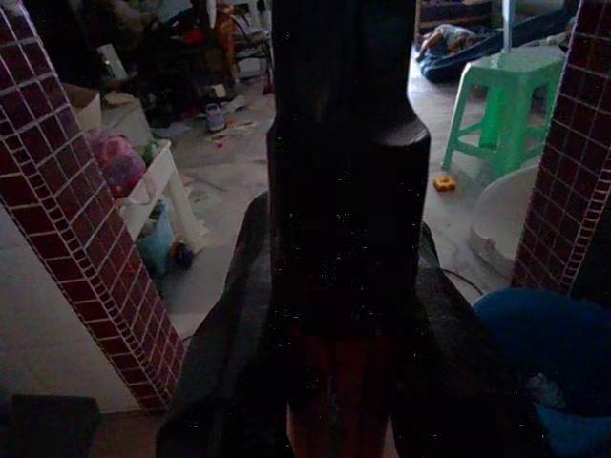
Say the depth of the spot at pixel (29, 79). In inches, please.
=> 21.8in
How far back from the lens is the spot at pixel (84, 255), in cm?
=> 61.9cm
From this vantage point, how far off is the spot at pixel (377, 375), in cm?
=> 7.1cm
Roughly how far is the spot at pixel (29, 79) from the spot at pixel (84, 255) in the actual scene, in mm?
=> 267mm
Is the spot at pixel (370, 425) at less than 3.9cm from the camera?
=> Nope
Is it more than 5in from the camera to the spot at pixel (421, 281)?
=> Nope
